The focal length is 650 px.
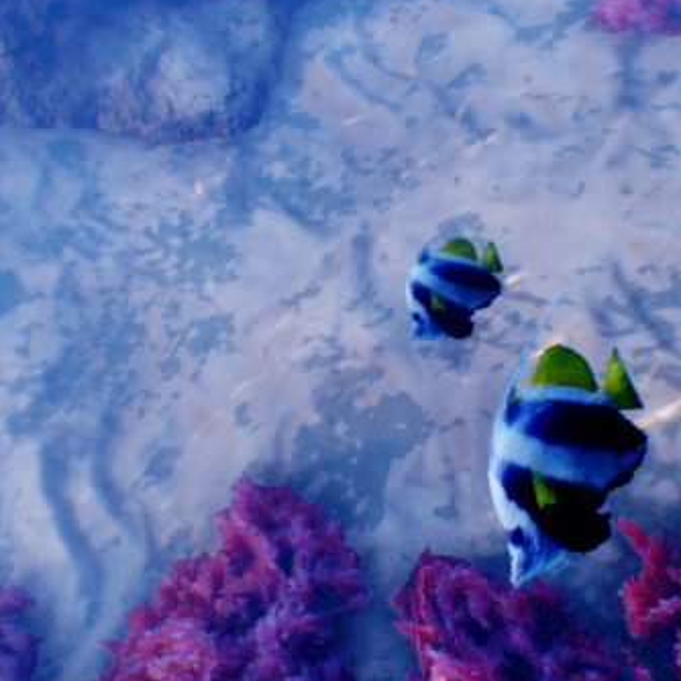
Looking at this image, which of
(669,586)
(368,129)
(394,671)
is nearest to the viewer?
(669,586)

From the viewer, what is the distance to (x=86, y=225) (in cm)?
804

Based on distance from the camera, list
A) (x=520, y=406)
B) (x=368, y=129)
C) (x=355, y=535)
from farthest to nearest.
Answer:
(x=368, y=129) > (x=355, y=535) > (x=520, y=406)

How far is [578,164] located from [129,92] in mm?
5319

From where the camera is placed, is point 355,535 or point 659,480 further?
point 355,535

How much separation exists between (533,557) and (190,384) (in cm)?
498

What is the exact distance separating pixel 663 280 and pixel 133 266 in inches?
219

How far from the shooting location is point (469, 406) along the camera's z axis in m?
4.42

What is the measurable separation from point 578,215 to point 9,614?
5494mm

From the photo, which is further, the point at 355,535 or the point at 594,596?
the point at 355,535

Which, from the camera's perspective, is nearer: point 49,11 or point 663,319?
point 663,319

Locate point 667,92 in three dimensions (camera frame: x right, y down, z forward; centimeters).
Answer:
(279, -208, 532)

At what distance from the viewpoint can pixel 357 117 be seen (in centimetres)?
731

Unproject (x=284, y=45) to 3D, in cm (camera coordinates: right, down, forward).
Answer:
(-61, -357, 834)

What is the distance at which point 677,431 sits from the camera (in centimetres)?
359

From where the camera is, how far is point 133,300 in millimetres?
7264

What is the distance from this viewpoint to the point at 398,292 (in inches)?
214

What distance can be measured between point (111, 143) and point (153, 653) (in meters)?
6.40

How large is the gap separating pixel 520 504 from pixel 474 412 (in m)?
3.09

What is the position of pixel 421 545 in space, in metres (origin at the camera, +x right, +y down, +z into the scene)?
(0.52, 1.30, 4.00)

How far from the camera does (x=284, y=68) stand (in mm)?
8207

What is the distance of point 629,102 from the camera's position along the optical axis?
5462 millimetres

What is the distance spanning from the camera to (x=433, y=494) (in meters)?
4.16
